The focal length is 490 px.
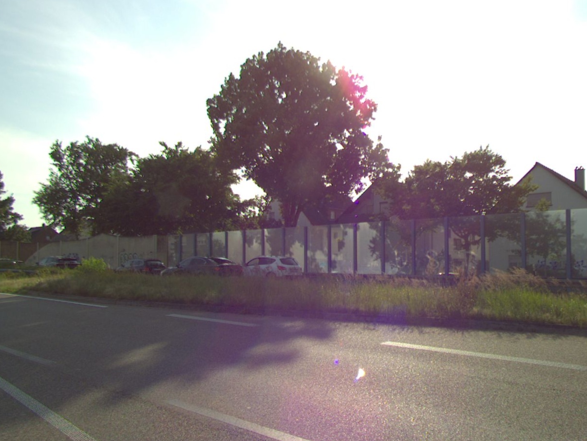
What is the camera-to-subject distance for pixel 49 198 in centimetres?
5869

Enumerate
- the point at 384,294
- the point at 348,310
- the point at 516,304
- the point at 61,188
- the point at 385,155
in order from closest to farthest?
1. the point at 516,304
2. the point at 348,310
3. the point at 384,294
4. the point at 385,155
5. the point at 61,188

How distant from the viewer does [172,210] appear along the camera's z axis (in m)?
43.5

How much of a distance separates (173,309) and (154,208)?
3637 cm

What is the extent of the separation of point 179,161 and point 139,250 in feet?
30.1

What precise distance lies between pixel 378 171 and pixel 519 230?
11.8 metres

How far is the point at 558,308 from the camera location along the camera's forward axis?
859 cm

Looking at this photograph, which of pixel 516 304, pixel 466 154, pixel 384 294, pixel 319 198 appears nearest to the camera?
pixel 516 304

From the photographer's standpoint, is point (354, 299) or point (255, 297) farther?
point (255, 297)

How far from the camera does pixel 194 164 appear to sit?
45.1 m

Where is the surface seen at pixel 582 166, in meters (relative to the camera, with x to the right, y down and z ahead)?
(29.69, -5.49, 47.33)

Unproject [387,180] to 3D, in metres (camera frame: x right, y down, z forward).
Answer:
(6.79, -2.78, 34.55)

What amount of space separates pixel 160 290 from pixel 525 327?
9839mm

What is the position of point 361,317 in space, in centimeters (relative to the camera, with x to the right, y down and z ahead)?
(141, 193, 982)

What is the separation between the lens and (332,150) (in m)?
32.9

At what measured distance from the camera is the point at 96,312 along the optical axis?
40.3ft

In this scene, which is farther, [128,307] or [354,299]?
[128,307]

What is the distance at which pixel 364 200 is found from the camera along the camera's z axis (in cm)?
5397

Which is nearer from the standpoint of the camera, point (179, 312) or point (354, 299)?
point (354, 299)

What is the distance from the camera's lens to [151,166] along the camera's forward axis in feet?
166

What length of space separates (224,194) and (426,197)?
2011cm

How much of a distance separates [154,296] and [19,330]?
4.04 m

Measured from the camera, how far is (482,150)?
28135mm
